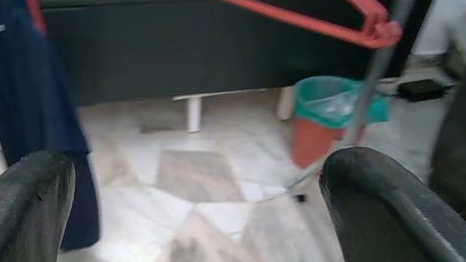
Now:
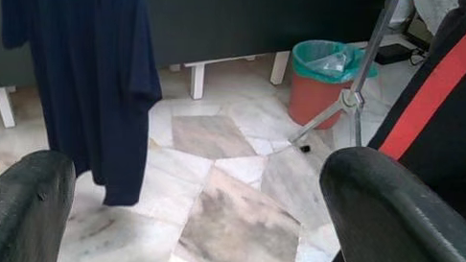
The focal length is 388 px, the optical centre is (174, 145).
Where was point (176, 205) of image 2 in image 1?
[142, 254]
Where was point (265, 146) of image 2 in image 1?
[256, 191]
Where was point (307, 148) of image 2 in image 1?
[302, 197]
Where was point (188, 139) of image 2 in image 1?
[173, 177]
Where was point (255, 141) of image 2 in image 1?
[246, 185]
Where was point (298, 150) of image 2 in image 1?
[292, 198]
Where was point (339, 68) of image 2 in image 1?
[347, 110]
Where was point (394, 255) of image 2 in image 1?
on the gripper
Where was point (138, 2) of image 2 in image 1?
[42, 53]
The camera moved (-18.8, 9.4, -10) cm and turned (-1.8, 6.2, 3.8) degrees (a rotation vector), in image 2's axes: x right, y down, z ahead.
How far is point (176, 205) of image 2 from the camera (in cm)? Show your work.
Same point in image 1: (142, 254)
Lens distortion: small
Without the rotation = (142, 254) rotated by (1.8, -6.2, -3.8) degrees = (107, 246)
Shift in x = 107 - 176 = -69 px
Pixels from centre = 107 - 174 = -67 px
Depth = (focal length * move right - pixels from centre * move ahead) / shift = (388 * (-18.8) - (-67) * (-10)) / (-69) = (-7294.4 - 670) / (-69) = -7964.4 / (-69) = 115.4 cm
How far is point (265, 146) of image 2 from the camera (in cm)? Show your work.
Same point in image 1: (256, 191)
Lens distortion: small
Without the rotation = (256, 191) rotated by (1.8, -6.2, -3.8) degrees = (215, 174)
Shift in x = 215 - 265 = -50 px
Pixels from centre = 215 - 174 = 41 px
Depth = (focal length * move right - pixels from centre * move ahead) / shift = (388 * (-18.8) - 41 * (-10)) / (-50) = (-7294.4 - (-410)) / (-50) = -6884.4 / (-50) = 137.7 cm
